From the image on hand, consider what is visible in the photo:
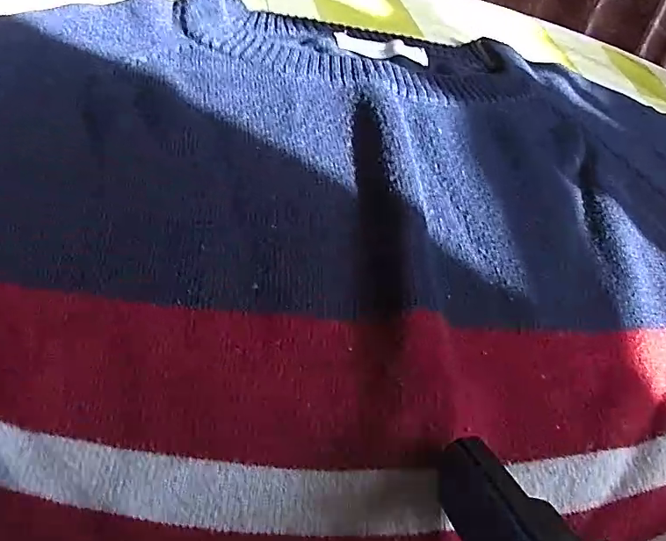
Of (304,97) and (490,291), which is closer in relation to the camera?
(490,291)

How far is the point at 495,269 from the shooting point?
166 mm

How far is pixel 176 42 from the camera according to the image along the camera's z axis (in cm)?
20.3

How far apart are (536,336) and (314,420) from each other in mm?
75

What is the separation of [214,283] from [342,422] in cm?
4.9

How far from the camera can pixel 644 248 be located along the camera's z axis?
0.645 ft

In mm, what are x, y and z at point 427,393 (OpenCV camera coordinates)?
(24, 30, 132)

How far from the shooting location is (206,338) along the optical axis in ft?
0.420

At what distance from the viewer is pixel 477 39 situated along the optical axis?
0.265 meters

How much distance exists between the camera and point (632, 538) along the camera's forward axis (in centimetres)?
11.8

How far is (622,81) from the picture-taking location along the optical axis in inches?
12.55

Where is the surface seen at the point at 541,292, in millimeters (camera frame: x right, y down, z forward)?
(68, 7, 166)

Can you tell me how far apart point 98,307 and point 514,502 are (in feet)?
0.342

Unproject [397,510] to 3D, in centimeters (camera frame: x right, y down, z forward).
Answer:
(1.6, 5.2, 11.2)

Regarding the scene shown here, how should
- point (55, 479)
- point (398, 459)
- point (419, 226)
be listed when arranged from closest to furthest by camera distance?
point (55, 479) < point (398, 459) < point (419, 226)

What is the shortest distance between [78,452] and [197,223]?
73 mm

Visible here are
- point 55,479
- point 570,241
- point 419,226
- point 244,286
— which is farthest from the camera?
point 570,241

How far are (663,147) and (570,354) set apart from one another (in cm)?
18.8

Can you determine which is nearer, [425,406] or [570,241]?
[425,406]

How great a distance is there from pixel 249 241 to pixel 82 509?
84 millimetres

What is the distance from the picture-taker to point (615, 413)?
144mm

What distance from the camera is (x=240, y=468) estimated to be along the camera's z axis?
11.0 cm

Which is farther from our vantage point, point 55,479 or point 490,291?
point 490,291
